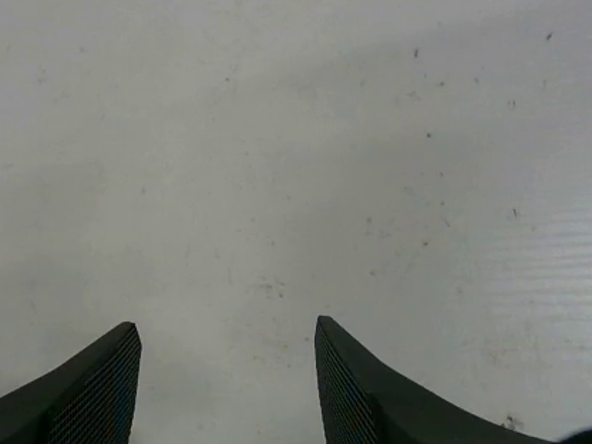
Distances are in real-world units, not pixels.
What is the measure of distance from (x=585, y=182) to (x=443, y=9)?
0.099 m

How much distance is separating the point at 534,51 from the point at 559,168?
50 mm

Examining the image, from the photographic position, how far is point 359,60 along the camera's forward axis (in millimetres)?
271

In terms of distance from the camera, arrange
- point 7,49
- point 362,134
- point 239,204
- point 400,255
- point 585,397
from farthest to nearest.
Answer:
point 7,49
point 239,204
point 362,134
point 400,255
point 585,397

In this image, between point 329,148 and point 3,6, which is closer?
point 329,148

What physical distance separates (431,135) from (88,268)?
0.674 feet

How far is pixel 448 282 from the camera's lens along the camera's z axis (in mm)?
226

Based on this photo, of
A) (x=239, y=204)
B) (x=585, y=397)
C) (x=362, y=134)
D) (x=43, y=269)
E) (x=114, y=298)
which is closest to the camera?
(x=585, y=397)

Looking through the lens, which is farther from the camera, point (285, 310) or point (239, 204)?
point (239, 204)

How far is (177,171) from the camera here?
1.009ft

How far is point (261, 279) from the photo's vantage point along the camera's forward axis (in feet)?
0.872

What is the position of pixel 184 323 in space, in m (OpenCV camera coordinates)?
(-0.057, 0.052, 0.281)

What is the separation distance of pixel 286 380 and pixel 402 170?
0.345 ft

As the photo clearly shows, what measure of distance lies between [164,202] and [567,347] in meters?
0.205

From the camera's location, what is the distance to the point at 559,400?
199 mm

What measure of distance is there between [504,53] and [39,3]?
342 millimetres

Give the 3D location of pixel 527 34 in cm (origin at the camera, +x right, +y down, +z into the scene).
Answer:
(9.2, -7.4, 23.7)

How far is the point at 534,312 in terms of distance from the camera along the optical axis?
210 millimetres

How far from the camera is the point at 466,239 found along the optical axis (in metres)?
0.227

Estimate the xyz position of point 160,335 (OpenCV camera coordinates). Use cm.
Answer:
(-7.1, 5.9, 28.6)

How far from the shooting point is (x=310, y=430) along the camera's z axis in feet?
0.775

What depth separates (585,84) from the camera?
222mm
